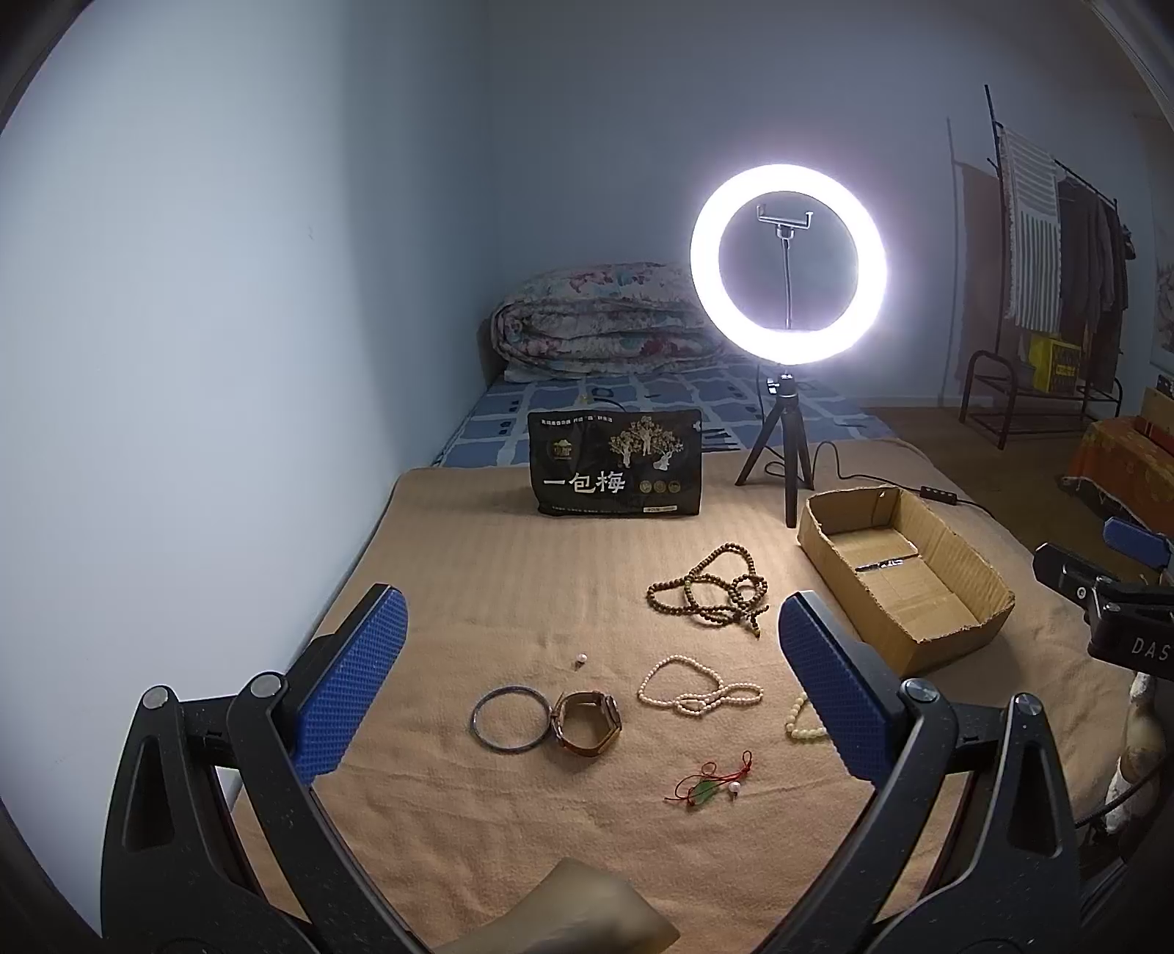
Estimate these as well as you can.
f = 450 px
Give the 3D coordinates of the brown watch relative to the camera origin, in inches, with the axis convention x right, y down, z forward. (0.7, 8.0, 13.0)
